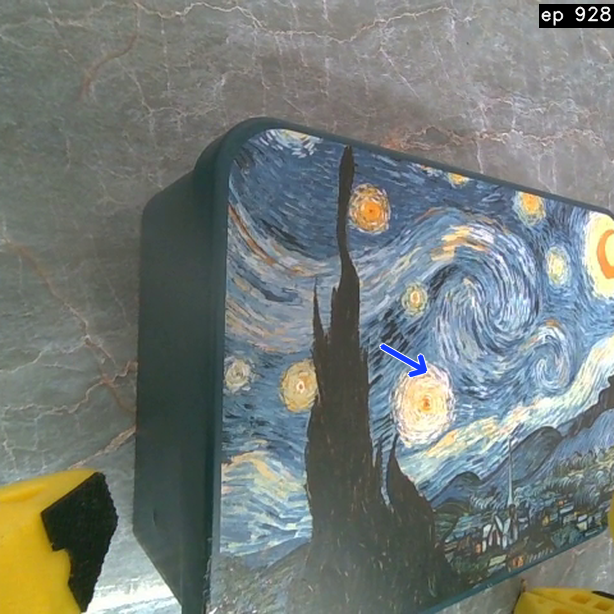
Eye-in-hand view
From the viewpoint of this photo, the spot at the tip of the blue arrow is 14 cm away.
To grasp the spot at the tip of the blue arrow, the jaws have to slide right.
